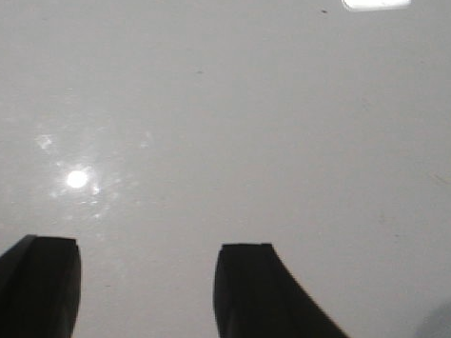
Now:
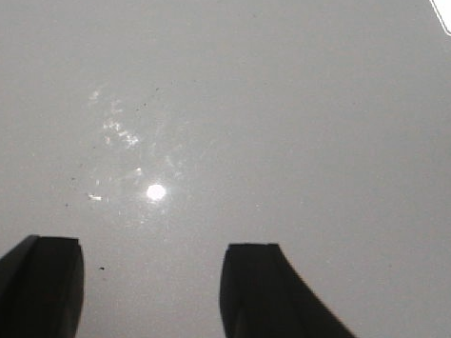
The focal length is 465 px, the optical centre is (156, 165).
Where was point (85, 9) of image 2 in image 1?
out of view
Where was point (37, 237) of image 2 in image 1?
on the gripper
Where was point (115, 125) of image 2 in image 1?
out of view
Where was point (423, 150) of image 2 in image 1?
out of view
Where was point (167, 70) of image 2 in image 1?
hidden
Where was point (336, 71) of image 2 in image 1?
hidden
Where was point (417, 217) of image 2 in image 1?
out of view
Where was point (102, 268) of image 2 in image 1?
out of view
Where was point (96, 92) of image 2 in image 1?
hidden
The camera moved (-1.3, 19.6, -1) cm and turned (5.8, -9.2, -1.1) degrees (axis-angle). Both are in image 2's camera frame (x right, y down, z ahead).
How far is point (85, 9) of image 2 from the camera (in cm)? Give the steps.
In image 1: out of view, so can't triangulate
Estimated depth ~ 43.3 cm
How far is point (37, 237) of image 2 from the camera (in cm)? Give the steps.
In image 1: it moves with the camera, so can't triangulate
Estimated depth ~ 11.1 cm
